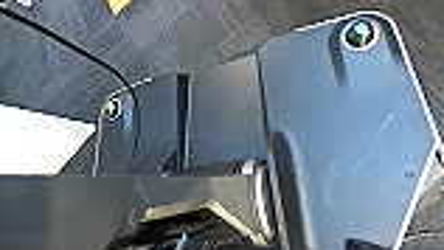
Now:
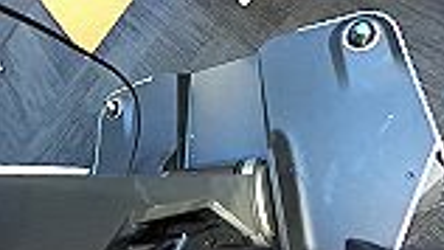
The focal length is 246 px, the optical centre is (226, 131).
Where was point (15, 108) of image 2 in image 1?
[37, 48]
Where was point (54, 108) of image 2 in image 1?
[75, 57]
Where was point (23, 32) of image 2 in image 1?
out of view
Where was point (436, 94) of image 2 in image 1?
out of view
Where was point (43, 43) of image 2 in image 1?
out of view
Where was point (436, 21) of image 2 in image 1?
out of view
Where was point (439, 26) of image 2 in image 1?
out of view
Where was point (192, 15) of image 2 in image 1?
out of view
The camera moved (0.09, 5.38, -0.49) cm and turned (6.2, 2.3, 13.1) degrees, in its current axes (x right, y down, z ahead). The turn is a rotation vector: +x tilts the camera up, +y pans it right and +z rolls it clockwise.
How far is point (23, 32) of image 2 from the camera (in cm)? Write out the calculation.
In image 1: out of view, so can't triangulate
Depth ≈ 130.8 cm
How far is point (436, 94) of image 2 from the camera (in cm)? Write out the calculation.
In image 1: out of view, so can't triangulate
Depth ≈ 54.7 cm
